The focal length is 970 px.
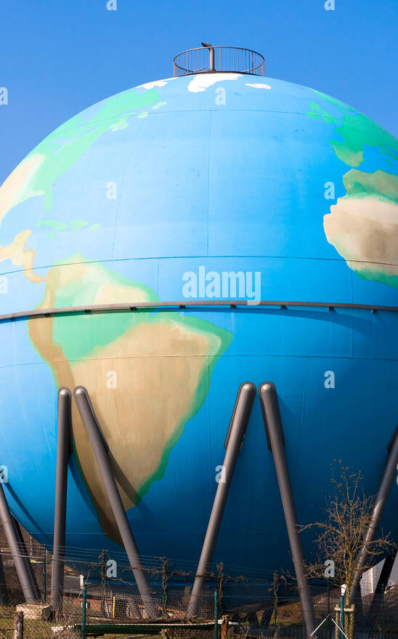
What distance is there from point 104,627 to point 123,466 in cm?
407

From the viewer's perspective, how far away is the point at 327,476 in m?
20.8

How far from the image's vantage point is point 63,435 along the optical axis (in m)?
21.0

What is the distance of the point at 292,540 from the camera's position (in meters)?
20.3

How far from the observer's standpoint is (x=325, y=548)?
21.1m

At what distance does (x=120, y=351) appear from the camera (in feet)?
66.9

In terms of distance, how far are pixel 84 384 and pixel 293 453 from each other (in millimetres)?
4666

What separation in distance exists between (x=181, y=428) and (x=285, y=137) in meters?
6.94

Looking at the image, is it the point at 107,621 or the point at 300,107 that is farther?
the point at 300,107

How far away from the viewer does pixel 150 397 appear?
798 inches

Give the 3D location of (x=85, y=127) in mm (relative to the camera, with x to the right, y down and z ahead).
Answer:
(-2747, -4638, 23634)

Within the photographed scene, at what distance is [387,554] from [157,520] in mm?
6418

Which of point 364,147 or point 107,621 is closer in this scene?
point 107,621

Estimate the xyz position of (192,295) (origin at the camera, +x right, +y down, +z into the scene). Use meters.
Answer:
(-0.13, -0.49, 20.06)

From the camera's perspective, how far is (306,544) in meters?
21.1

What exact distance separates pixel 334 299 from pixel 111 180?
557 cm

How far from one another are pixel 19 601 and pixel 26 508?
4143 mm

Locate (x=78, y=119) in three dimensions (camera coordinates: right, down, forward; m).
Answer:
(-3.04, -5.02, 24.55)

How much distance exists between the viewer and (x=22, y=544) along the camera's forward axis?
23.6 metres

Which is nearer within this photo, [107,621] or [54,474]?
[107,621]

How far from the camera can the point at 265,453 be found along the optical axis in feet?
66.4
